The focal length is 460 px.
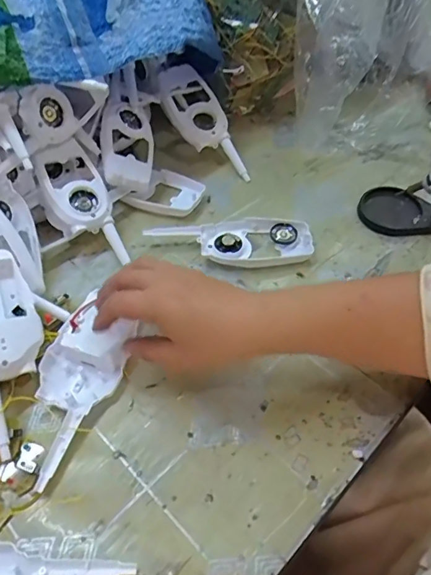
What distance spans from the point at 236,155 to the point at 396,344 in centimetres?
31.8

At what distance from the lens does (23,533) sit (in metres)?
0.31

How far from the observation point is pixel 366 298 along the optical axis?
12.17 inches

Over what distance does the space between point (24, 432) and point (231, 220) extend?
0.28 m

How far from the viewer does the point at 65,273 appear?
458mm

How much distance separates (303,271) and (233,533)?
0.24 meters

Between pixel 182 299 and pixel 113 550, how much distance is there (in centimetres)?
17.2

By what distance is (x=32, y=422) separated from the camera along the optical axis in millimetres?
358

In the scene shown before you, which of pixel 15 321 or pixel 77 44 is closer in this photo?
pixel 15 321

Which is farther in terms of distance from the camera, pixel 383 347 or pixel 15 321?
pixel 15 321

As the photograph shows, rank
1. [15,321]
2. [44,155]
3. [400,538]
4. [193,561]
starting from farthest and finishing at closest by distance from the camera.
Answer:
[44,155], [400,538], [15,321], [193,561]

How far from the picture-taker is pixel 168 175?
1.742 ft

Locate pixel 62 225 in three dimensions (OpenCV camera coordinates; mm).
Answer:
(-155, -62, 461)

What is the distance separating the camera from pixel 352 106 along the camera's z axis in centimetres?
57.5

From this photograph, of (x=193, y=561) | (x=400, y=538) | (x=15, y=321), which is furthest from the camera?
(x=400, y=538)

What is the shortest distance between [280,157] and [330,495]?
39.0 centimetres

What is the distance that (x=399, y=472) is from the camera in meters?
0.44

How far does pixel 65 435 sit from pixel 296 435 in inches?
6.89

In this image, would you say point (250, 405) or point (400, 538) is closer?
point (250, 405)

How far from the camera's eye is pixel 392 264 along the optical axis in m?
0.45

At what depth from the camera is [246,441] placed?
0.35 m

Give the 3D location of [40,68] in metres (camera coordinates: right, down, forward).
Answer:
(-0.158, -0.198, 0.412)

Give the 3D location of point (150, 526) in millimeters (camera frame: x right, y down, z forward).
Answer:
(-45, 164, 313)
